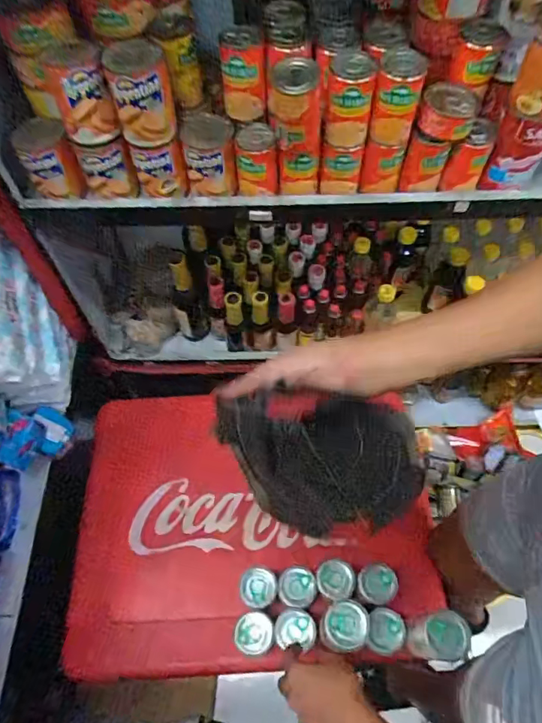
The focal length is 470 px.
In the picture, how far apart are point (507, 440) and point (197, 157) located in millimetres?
1150

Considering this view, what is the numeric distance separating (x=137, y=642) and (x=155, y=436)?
12.72 inches

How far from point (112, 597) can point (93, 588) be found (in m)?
0.03

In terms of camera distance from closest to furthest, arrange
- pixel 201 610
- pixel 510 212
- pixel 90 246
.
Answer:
pixel 510 212
pixel 201 610
pixel 90 246

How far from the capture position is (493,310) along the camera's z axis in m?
0.35

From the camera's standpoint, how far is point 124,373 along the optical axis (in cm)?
99.2

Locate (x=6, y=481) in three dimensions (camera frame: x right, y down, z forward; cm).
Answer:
(-38.9, 17.6, 69.2)

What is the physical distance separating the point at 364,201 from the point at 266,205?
0.13m

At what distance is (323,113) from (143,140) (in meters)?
0.22

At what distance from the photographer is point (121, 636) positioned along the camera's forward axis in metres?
0.69

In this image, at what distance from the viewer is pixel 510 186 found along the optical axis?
0.62 m

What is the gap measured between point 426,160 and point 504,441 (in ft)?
3.23

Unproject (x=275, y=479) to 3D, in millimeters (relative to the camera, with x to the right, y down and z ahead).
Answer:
(3, 77, 308)

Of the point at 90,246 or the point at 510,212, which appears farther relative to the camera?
the point at 90,246

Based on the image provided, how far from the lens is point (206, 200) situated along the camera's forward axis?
62.5 cm

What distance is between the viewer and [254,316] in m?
0.89

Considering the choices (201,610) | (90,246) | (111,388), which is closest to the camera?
(201,610)

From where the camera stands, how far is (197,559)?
75.4cm

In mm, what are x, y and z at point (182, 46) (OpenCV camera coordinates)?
(-102, -362, 542)

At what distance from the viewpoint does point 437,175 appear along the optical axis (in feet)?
1.99

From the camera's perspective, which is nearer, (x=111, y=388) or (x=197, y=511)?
(x=197, y=511)

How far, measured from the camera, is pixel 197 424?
862 mm

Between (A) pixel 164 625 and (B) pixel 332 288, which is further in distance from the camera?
(B) pixel 332 288
